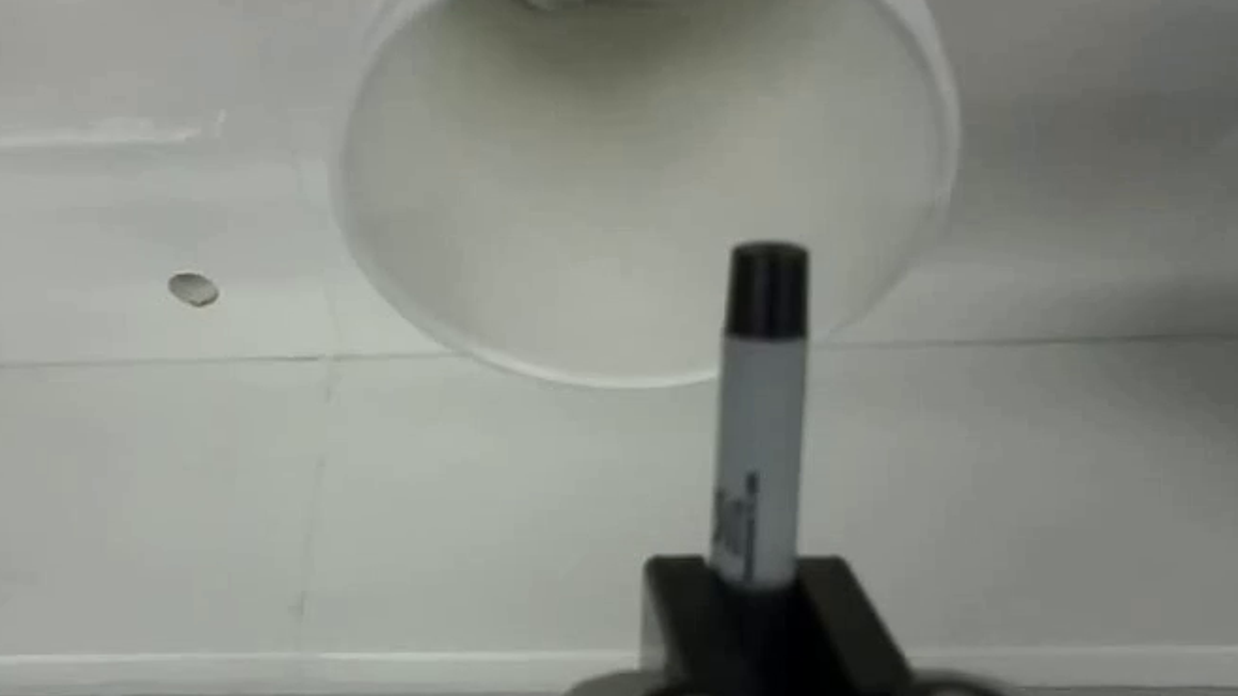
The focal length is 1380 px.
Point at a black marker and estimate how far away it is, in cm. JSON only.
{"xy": [761, 435], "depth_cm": 15.1}
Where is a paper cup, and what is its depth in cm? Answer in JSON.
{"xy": [642, 162], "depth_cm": 25.0}
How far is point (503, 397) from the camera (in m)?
0.418
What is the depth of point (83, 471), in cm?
41.5
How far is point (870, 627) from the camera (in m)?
0.145
